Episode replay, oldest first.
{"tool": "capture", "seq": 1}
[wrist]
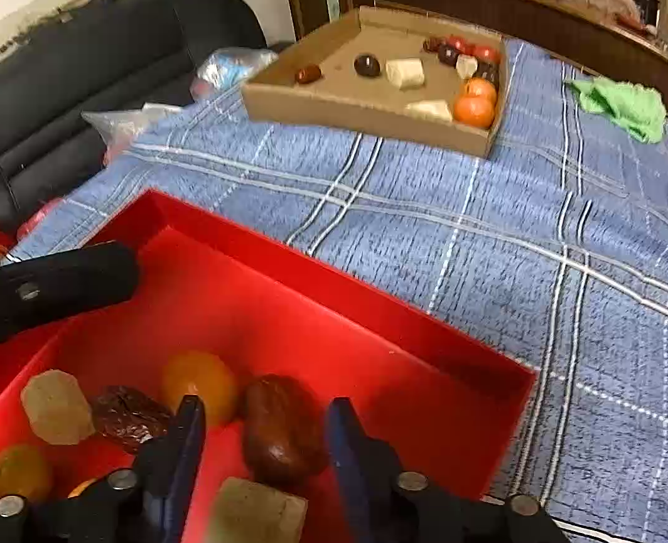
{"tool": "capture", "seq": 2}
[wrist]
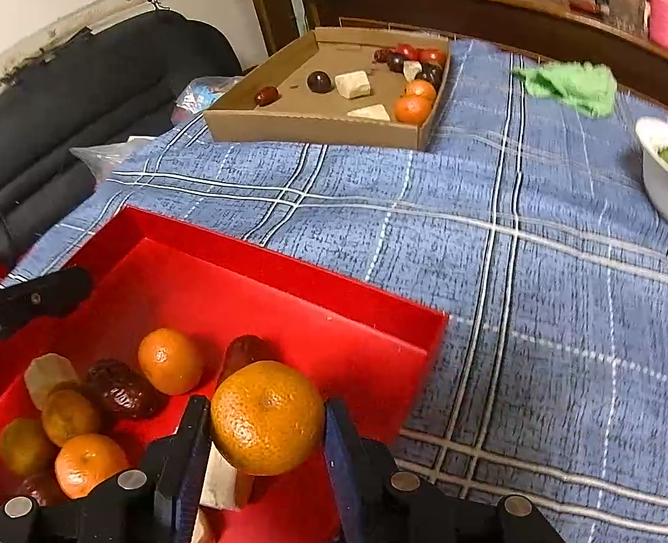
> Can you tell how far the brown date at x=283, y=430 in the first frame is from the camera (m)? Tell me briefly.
It's roughly 0.130 m from the lens.
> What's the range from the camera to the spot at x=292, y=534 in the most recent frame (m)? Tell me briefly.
About 0.134 m from the camera.
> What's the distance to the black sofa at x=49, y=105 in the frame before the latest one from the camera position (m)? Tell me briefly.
It's roughly 0.723 m from the lens.
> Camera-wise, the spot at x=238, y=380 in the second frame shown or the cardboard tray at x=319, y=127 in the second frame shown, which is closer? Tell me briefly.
The spot at x=238, y=380 in the second frame shown sits closer.
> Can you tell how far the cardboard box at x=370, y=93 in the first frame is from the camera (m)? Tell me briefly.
Roughly 0.342 m.
